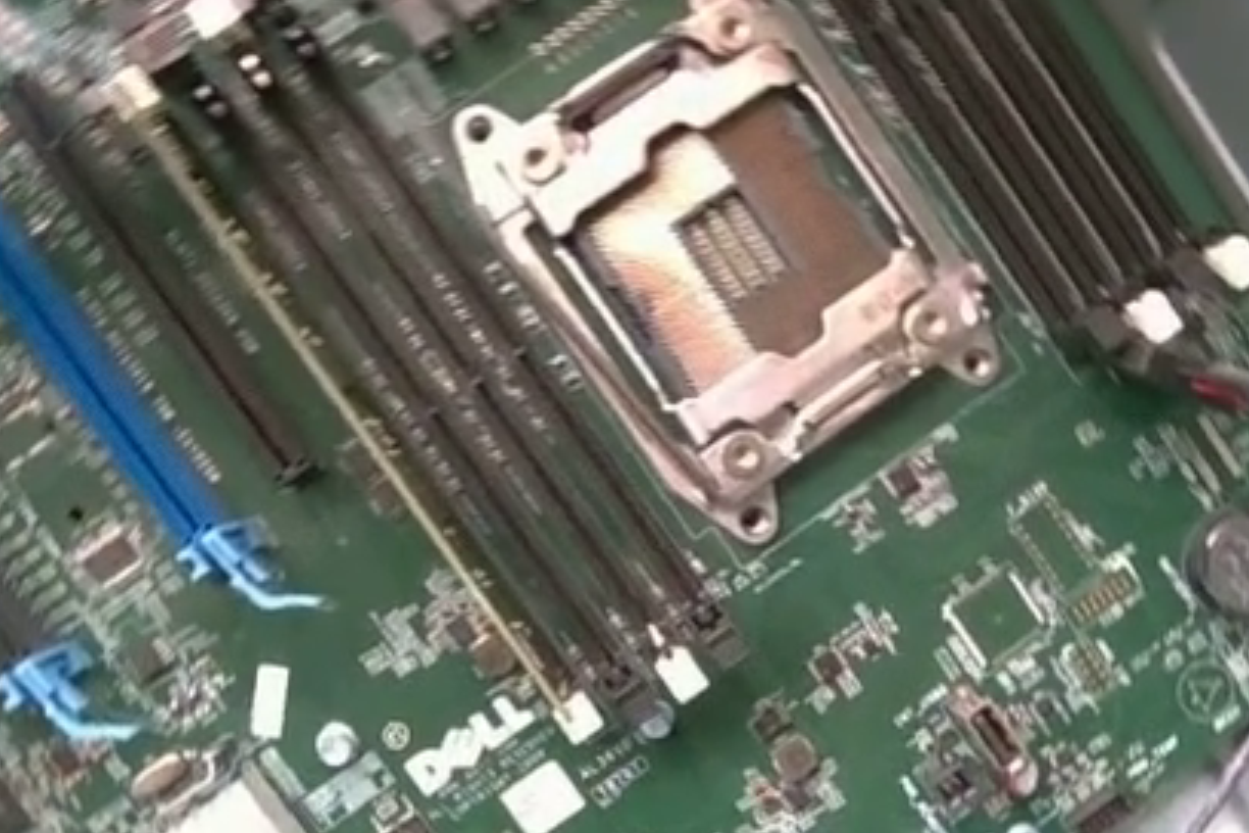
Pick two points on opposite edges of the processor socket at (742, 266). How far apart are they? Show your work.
True size ≈ 8.4 cm
Endpoints: (607, 72), (851, 421)
Apparent size = sqrt((851 - 607)^2 + (421 - 72)^2) = 426 px
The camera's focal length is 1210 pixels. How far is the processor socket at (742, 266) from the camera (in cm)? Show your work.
Distance = focal length * true size / apparent size = 1210 * 8.4 / 426 = 23.9 cm
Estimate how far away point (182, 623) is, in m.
0.23
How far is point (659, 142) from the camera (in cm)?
23.8
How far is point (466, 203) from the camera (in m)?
0.24
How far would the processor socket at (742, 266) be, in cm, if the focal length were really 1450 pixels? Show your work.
Distance = focal length * true size / apparent size = 1450 * 8.4 / 426 = 28.6 cm
